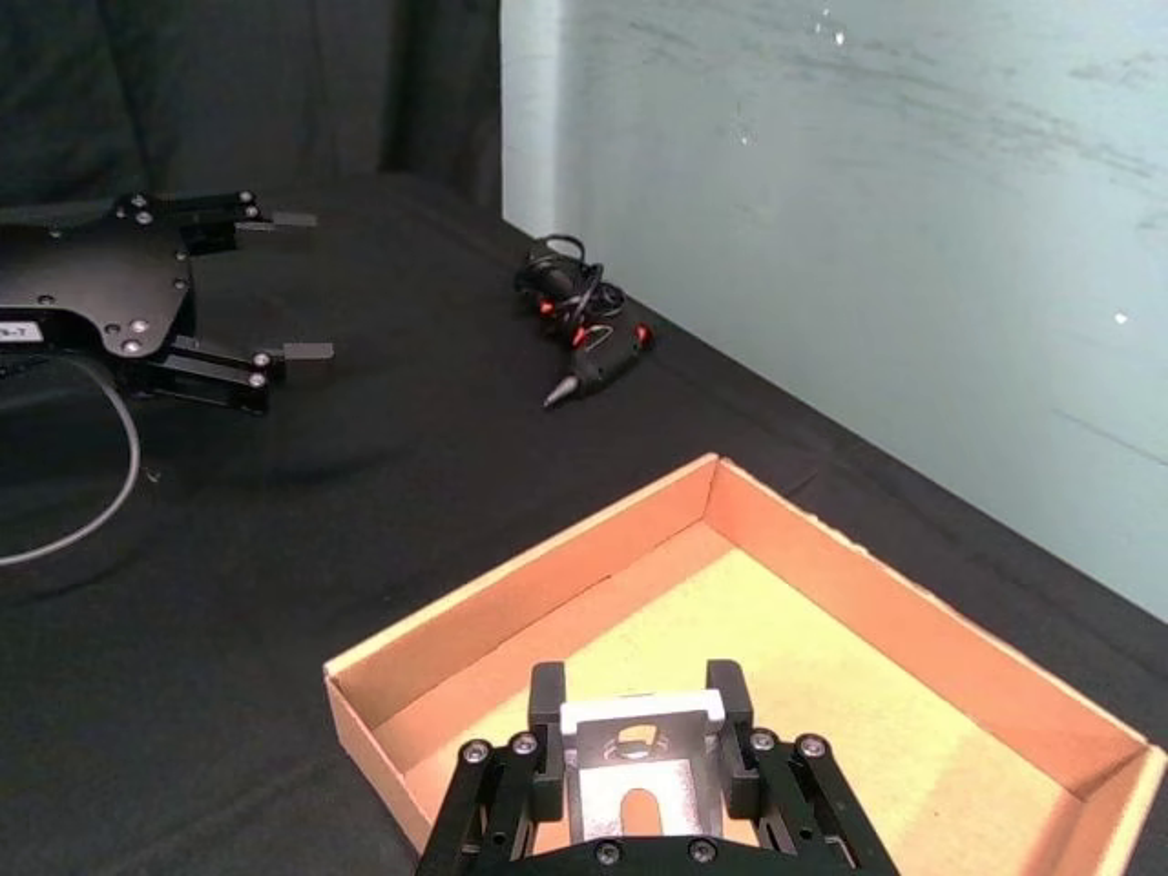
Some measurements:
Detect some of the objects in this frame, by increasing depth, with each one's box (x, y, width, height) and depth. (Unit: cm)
1. open cardboard box: [325, 456, 841, 420], 27.4 cm
2. black soldering iron: [515, 235, 140, 174], 46.7 cm

